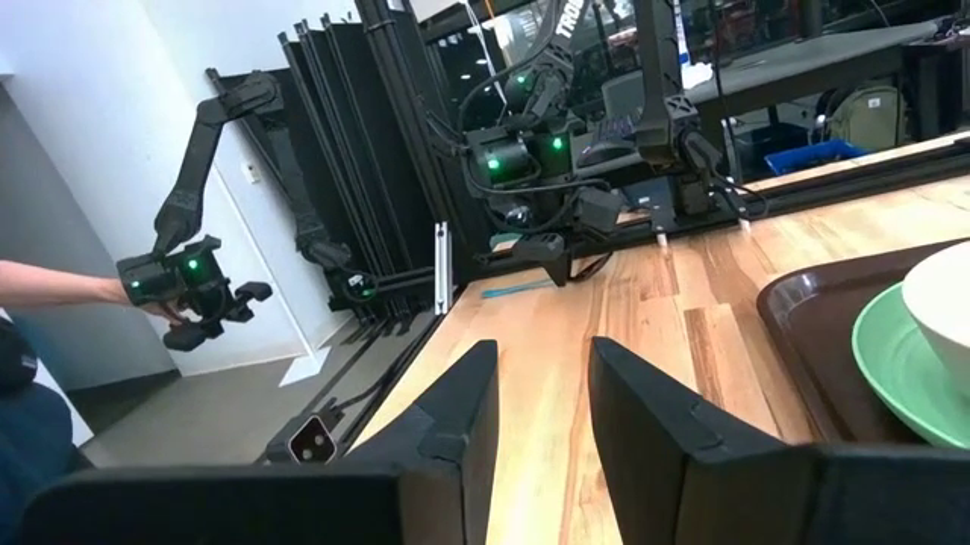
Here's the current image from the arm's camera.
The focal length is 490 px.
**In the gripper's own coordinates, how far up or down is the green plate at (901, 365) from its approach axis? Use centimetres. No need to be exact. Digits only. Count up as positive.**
-11

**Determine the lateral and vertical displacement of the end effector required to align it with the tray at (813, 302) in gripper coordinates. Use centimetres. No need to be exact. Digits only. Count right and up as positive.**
(28, -12)

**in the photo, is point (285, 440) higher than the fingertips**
no

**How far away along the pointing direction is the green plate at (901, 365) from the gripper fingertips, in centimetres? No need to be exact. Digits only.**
17

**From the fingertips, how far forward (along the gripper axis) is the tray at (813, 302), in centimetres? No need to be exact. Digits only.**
30

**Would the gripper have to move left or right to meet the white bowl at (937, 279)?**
right

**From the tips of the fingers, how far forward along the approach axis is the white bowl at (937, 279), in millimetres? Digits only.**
187

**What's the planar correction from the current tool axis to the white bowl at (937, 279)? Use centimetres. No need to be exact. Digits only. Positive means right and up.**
(27, -5)

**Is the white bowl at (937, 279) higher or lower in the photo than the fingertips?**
higher

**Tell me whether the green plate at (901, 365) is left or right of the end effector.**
right

